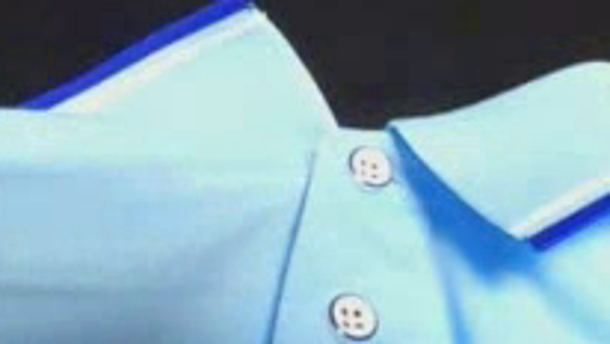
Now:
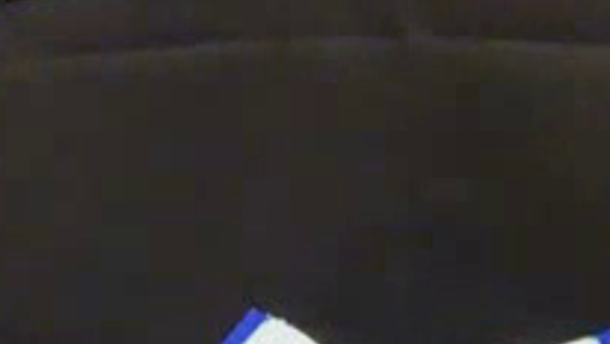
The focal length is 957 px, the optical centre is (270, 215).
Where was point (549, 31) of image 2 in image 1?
out of view
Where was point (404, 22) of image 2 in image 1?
out of view
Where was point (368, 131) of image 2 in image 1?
out of view
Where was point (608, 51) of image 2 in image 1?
out of view
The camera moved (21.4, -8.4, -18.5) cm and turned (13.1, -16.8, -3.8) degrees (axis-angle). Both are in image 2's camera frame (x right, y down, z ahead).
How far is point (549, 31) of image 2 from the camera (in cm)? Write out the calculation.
In image 1: out of view, so can't triangulate
Depth by eye ≈ 65.1 cm
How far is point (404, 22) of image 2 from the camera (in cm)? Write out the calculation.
In image 1: out of view, so can't triangulate
Depth by eye ≈ 68.2 cm
